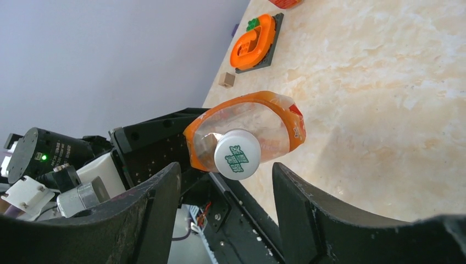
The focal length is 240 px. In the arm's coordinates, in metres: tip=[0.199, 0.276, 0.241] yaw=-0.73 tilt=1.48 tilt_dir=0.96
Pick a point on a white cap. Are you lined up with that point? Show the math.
White cap: pixel (237, 155)
Going straight down, the gripper lands at: (233, 168)
Error right in the picture ≈ 0.005 m
Error up in the picture ≈ 0.007 m
Picture right, in the arm's axes = (cos(yaw), sin(yaw)) = (cos(-0.73), sin(-0.73)) = (0.745, -0.667)
Picture up, in the arm's axes = (-sin(yaw), cos(yaw)) = (0.667, 0.745)
Move = error right · picture right + error up · picture up = 0.005 · (0.745, -0.667) + 0.007 · (0.667, 0.745) = (0.008, 0.002) m
Target = tip + move = (0.199, 0.276) + (0.008, 0.002) = (0.207, 0.278) m
Distance to move = √(0.008² + 0.002²) = 0.008 m
Lined up (within 0.02 m)? 0.008 < 0.02, so yes
